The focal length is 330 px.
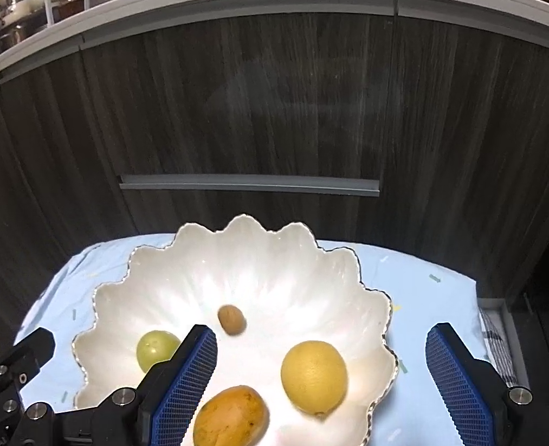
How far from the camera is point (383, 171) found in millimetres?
586

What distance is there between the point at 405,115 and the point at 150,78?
18.16 inches

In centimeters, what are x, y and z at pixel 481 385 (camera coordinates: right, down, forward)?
(5.3, 4.3, 6.7)

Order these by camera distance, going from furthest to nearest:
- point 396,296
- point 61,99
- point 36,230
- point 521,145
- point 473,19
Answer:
point 36,230, point 61,99, point 521,145, point 473,19, point 396,296

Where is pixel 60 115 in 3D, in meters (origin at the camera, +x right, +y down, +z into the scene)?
(-0.505, -0.250, 0.634)

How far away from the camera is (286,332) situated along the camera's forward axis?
0.32m

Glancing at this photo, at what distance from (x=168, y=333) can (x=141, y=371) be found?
57 mm

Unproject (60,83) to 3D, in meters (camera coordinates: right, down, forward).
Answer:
(-0.480, -0.306, 0.579)

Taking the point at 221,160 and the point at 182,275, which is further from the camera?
the point at 221,160

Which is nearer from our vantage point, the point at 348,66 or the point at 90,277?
the point at 90,277

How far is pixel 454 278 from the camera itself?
0.33 metres

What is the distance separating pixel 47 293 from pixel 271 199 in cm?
45.5

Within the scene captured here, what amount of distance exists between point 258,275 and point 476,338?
0.24m

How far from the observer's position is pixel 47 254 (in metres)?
0.91

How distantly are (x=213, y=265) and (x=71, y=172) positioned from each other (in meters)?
0.62

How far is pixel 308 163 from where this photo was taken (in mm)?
612

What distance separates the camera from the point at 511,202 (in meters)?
0.55

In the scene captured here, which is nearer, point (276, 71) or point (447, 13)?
point (447, 13)

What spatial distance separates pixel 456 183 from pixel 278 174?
0.34m

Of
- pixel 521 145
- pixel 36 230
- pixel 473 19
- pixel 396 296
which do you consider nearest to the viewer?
pixel 396 296

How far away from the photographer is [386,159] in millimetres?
570

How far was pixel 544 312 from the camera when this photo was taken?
0.53 m

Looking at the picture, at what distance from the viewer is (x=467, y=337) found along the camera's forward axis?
276 millimetres
